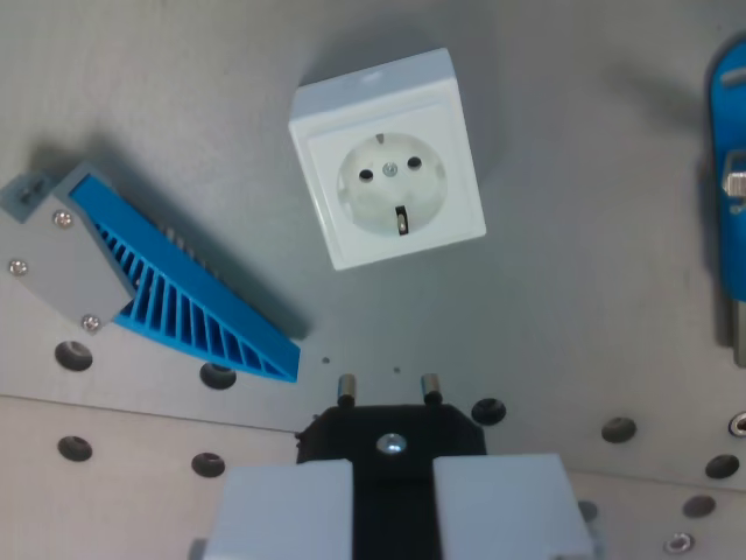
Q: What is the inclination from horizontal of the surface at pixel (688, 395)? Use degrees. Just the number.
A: 0
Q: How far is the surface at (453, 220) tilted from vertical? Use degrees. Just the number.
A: 89
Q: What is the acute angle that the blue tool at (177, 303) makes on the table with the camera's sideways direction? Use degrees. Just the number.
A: 47
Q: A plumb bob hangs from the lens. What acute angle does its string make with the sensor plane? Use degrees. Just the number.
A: 62
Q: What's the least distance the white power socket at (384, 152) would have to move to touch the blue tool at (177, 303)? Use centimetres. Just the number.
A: 5.9
